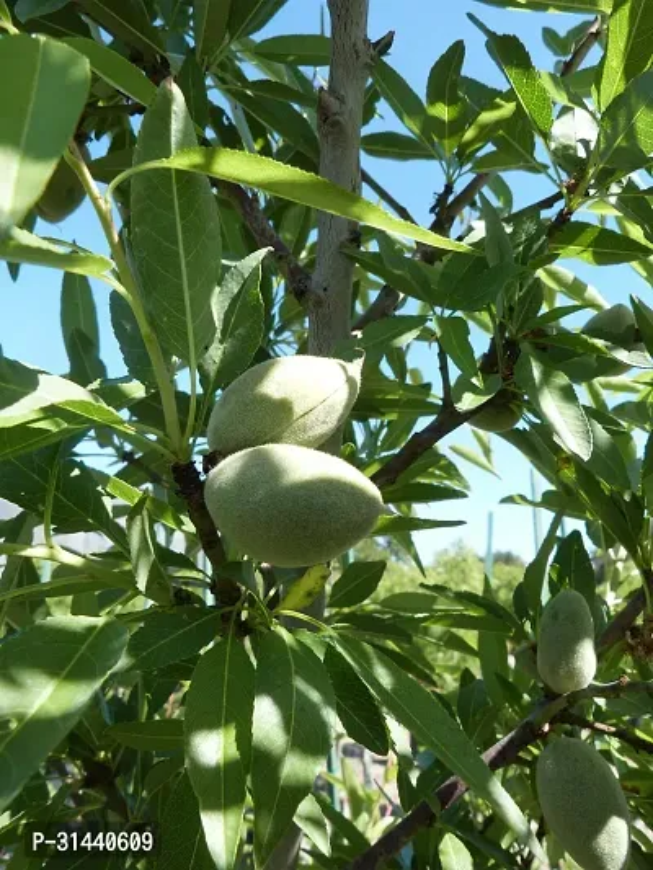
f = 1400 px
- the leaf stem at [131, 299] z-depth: 322 mm
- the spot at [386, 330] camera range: 406 mm
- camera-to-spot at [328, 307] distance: 418 mm
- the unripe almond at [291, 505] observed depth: 303 mm
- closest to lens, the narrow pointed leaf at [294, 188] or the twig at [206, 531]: The narrow pointed leaf
